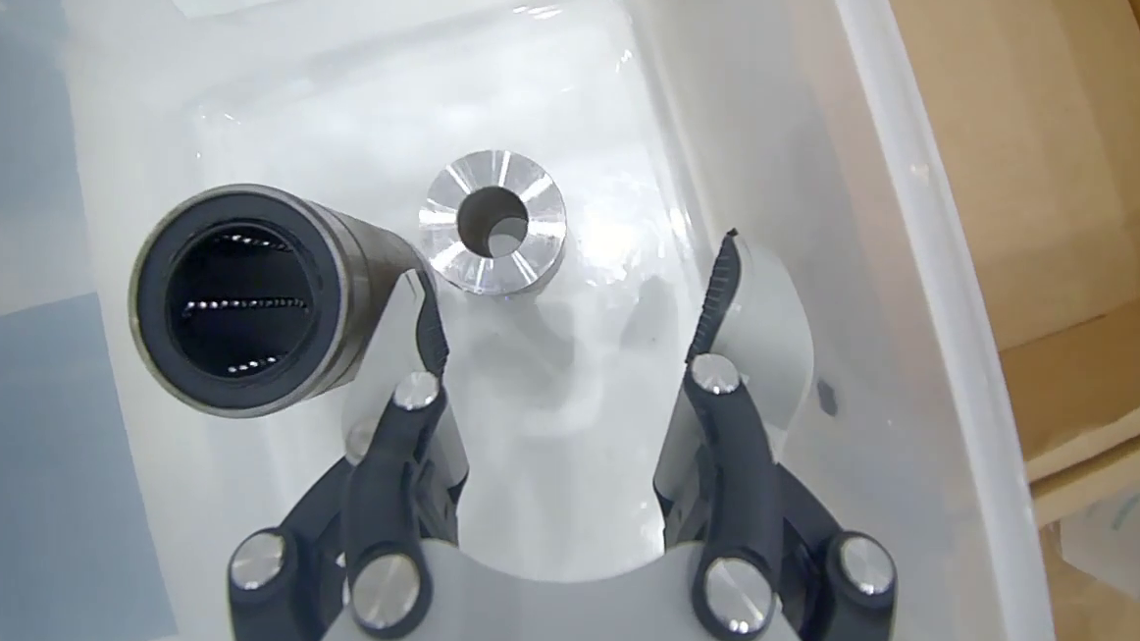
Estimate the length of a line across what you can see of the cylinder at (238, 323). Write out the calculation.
Physical size ≈ 5.1 cm
Edge pixels: (188, 404), (315, 203)
Size in the image = √((315 - 188)² + (404 - 203)²) = 238 px
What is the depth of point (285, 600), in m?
0.061
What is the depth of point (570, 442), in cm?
16.8
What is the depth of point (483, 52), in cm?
17.3
